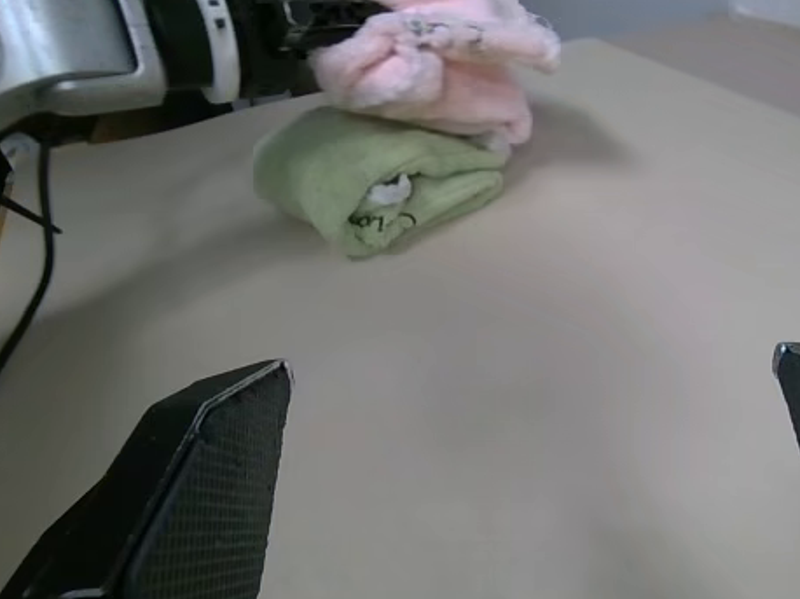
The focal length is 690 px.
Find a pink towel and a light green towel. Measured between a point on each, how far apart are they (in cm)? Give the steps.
Pink towel: at (425, 63), depth ≈ 38.8 cm
Light green towel: at (320, 168), depth ≈ 41.5 cm
Offset across the image ≈ 8.4 cm
Depth offset = 41.5 - 38.8 = 2.7 cm
Total distance = √(offset across the image² + depth offset²) = √(8.4² + 2.7²) = 8.8 cm
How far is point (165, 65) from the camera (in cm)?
34.0
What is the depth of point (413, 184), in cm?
42.8
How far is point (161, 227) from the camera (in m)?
0.485
